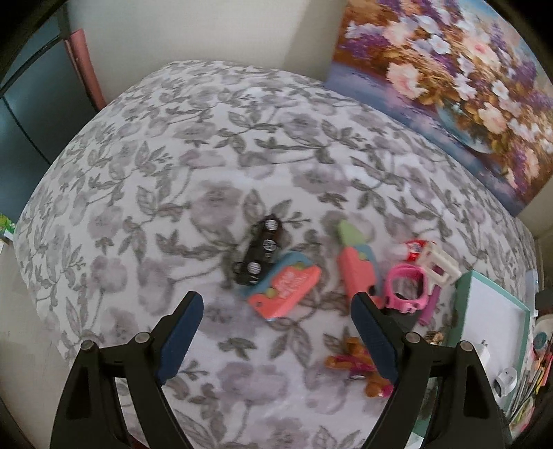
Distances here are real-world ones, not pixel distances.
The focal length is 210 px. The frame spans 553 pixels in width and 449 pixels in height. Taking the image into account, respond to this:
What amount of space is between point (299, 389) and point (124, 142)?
45.3 cm

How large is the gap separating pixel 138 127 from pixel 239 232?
30.7cm

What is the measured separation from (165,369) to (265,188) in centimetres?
22.2

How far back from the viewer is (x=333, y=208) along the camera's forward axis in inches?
9.70

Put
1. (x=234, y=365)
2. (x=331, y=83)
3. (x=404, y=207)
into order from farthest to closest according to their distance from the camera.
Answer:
(x=331, y=83)
(x=404, y=207)
(x=234, y=365)

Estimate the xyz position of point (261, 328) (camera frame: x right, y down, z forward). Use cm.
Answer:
(-1.3, 8.9, 19.1)

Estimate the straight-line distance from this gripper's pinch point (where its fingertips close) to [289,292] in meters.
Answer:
0.059

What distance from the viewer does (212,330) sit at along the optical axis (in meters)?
0.188

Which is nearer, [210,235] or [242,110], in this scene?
[210,235]

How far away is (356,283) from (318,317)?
50mm

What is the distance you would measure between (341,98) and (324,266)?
13.77 inches

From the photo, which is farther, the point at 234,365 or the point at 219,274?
the point at 219,274

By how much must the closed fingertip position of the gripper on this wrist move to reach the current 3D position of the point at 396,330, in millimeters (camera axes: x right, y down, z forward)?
(52, 5, -57)

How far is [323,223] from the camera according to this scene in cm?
23.8

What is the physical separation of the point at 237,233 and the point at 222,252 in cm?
2.7

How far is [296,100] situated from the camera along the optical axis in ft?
1.101

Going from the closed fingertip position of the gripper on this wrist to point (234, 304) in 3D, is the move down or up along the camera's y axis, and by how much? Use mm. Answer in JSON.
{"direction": "down", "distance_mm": 32}

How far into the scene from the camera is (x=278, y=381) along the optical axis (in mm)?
171

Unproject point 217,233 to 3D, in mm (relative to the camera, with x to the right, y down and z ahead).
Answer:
(-64, -4, 226)

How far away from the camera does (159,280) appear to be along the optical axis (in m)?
0.201

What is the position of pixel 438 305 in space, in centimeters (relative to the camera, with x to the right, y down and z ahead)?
(21.0, 8.9, 20.3)

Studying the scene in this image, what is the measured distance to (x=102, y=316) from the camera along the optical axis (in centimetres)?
17.7

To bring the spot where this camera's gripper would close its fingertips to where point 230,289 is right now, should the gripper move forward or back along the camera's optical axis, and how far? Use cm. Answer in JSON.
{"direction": "forward", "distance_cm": 7.4}

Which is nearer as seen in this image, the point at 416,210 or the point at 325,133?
the point at 416,210

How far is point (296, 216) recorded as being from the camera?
240 millimetres

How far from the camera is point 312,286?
19.6 cm

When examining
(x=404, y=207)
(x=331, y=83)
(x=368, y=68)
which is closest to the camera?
(x=404, y=207)
